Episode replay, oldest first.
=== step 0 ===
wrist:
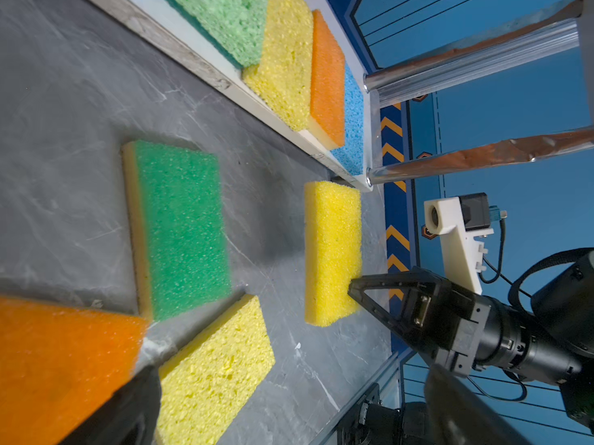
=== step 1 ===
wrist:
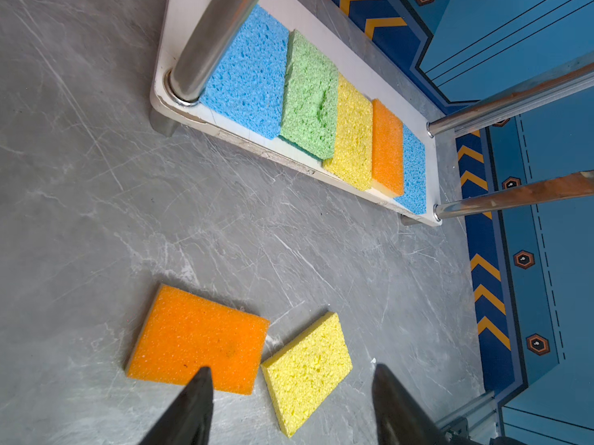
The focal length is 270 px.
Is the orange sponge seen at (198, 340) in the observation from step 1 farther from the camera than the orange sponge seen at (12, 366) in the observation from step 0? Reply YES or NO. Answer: YES
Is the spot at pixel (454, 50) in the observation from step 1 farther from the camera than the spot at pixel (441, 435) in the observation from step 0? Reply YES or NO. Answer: YES
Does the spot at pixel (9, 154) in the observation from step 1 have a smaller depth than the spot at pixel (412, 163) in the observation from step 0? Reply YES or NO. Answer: YES
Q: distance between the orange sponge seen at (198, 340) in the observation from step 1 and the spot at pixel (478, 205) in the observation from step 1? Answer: about 18.0 inches
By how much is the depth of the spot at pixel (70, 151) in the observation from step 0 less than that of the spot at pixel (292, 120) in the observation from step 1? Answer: 4.1 inches
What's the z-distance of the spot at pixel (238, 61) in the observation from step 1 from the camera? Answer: about 9.5 inches
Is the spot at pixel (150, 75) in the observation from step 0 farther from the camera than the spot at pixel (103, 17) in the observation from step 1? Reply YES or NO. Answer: NO
